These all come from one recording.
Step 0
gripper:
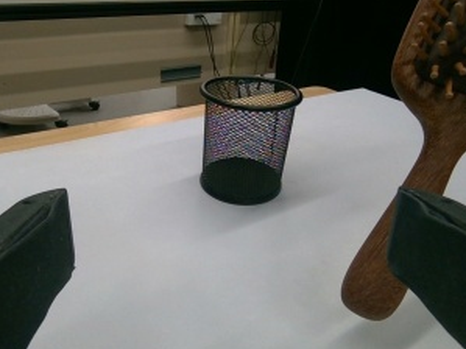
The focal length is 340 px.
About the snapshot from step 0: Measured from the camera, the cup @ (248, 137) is 284 millimetres away.
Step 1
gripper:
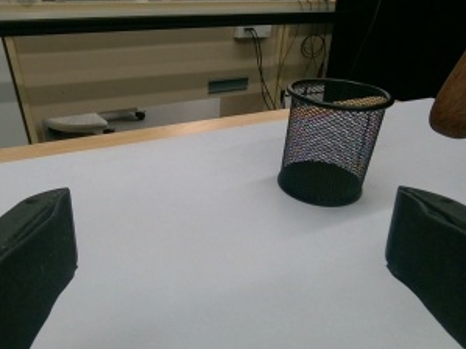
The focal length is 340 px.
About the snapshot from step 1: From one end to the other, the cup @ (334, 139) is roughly 130 millimetres.
